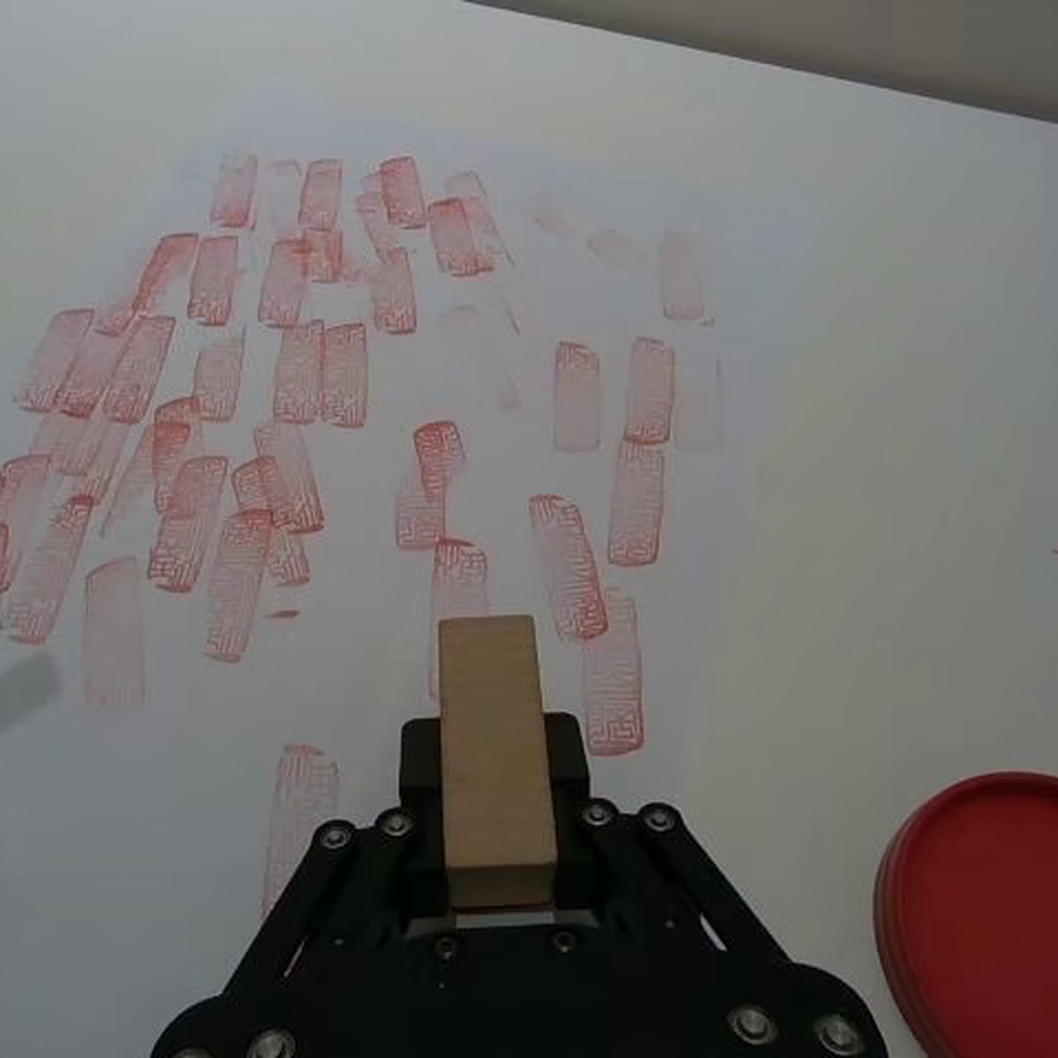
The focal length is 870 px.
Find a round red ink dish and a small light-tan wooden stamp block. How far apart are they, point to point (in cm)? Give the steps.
Round red ink dish: at (1026, 887), depth ~ 14.9 cm
Small light-tan wooden stamp block: at (501, 838), depth ~ 14.4 cm
Gap in the image plane ~ 9.2 cm
Depth gap = 14.9 - 14.4 = 0.5 cm
Straight-line distance = sqrt(gap in the image plane**2 + depth gap**2) = sqrt(9.2**2 + 0.5**2) = 9.2 cm
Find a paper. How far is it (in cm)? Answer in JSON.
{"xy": [393, 380], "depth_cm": 21.6}
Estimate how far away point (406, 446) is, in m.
0.21
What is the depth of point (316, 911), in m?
0.13
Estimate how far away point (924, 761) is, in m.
0.17
